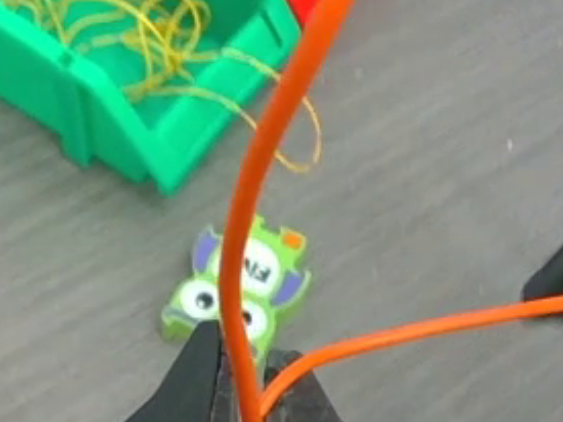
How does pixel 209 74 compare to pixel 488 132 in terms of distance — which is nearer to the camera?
pixel 209 74

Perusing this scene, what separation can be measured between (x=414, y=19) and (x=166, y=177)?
19.9 centimetres

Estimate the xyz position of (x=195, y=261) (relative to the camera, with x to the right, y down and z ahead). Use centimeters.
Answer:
(-3.9, 2.3, 40.4)

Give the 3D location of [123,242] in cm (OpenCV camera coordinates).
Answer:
(-7.6, 1.6, 42.6)

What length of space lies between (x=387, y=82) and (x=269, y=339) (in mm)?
179

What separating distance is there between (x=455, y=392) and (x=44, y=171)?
227 mm

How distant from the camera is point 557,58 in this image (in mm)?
520

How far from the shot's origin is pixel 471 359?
41.3 centimetres

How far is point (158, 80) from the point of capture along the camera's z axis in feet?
1.504

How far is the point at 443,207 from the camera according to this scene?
45.6cm

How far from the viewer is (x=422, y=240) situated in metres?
0.445

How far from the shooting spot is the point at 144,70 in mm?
475

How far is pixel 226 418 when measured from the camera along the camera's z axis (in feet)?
0.363

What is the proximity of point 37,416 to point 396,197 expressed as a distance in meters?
0.206

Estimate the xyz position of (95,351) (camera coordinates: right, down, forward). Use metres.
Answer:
(-0.084, 0.063, 0.395)

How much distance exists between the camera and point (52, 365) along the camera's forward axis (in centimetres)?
39.0

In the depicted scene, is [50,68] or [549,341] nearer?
[50,68]

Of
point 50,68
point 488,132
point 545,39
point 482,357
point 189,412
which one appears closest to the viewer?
point 189,412

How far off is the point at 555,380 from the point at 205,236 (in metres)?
0.177

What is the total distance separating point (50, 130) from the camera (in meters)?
0.456

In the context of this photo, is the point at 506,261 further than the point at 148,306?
Yes

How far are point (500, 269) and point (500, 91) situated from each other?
11.4cm

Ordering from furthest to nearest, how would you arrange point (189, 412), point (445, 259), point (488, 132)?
point (488, 132) > point (445, 259) > point (189, 412)
